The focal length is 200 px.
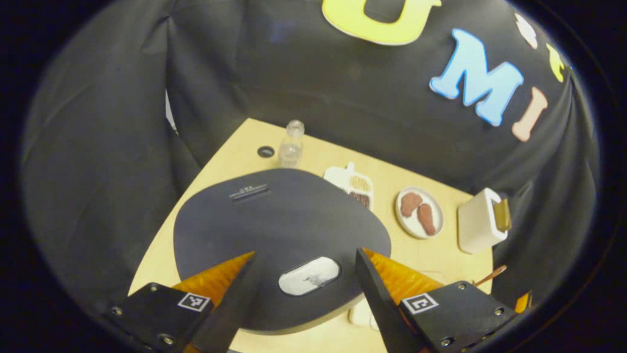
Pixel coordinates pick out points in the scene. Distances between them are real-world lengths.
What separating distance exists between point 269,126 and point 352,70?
0.41 m

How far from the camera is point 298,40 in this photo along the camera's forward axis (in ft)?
1.42

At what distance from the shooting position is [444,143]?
647 mm

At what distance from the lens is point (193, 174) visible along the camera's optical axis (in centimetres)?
93.6

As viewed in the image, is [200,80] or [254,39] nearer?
[254,39]

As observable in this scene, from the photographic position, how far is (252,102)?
62.2 cm

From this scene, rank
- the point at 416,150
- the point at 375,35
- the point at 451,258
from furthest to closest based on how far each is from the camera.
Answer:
1. the point at 416,150
2. the point at 451,258
3. the point at 375,35

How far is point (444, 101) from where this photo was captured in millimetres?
513

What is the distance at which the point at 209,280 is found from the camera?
0.09 meters

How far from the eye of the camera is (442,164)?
0.73m

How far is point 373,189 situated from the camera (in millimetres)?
642

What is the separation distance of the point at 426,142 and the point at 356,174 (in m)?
0.33

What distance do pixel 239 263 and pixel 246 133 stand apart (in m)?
0.67

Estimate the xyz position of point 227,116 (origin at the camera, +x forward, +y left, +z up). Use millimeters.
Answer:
(677, 338, 264)

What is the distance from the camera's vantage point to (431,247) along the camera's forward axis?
0.52 m

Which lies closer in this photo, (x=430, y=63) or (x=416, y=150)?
(x=430, y=63)

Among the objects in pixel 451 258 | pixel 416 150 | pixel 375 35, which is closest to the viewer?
pixel 375 35

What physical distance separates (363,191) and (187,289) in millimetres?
588

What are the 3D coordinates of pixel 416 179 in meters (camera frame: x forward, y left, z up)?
(0.735, -0.432, -0.017)

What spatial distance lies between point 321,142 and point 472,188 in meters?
0.91

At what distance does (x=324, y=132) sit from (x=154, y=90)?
687 millimetres

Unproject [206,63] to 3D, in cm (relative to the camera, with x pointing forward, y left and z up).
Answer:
(48.5, 36.5, 43.6)

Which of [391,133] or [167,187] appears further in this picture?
[167,187]
